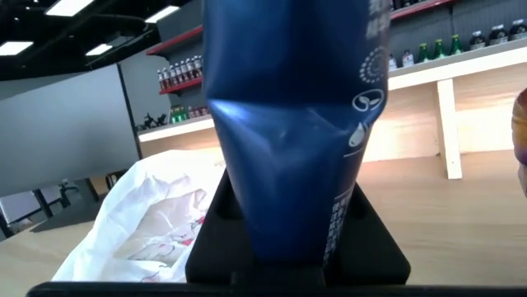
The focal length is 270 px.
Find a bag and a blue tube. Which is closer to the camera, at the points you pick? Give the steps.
Bag: at (136, 246), depth: about 50.3 cm
Blue tube: at (295, 58), depth: about 4.7 cm
Compare the depths: 4.7 < 50.3
Closer: blue tube
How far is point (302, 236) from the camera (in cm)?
6.3
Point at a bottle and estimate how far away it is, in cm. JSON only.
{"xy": [478, 41], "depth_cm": 150.4}
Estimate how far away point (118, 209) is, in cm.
51.7
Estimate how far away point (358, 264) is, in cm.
6.8
